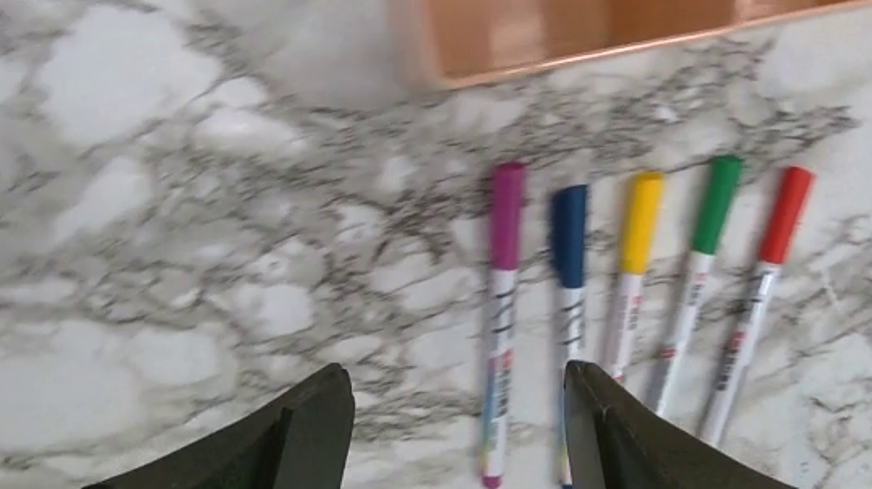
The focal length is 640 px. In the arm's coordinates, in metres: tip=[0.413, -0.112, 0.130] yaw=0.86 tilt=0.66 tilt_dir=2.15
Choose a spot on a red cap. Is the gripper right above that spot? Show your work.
Red cap: at (796, 183)
Where the gripper would land: (408, 277)
Error right in the image: about 0.164 m
Error up in the image: about 0.035 m
Image right, in the arm's axes = (cos(yaw), sin(yaw)) = (cos(0.86), sin(0.86)) = (0.652, 0.758)
Image up, in the arm's axes = (-sin(yaw), cos(yaw)) = (-0.758, 0.652)
Move = error right * image right + error up * image up = 0.164 * (0.652, 0.758) + 0.035 * (-0.758, 0.652) = (0.080, 0.147) m
New position = tip + move = (0.413, -0.112) + (0.080, 0.147) = (0.493, 0.035) m
Distance to move = sqrt(0.080^2 + 0.147^2) = 0.167 m
Lined up (within 0.02 m)? 0.167 >= 0.02, so no
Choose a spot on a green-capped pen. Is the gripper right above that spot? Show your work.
Green-capped pen: at (725, 175)
Where the gripper would land: (408, 277)
Error right in the image: about 0.131 m
Error up in the image: about 0.038 m
Image right, in the arm's axes = (cos(yaw), sin(yaw)) = (cos(0.86), sin(0.86)) = (0.652, 0.758)
Image up, in the arm's axes = (-sin(yaw), cos(yaw)) = (-0.758, 0.652)
Move = error right * image right + error up * image up = 0.131 * (0.652, 0.758) + 0.038 * (-0.758, 0.652) = (0.057, 0.124) m
New position = tip + move = (0.413, -0.112) + (0.057, 0.124) = (0.470, 0.012) m
Distance to move = sqrt(0.057^2 + 0.124^2) = 0.136 m
Lined up (within 0.02 m)? 0.136 >= 0.02, so no
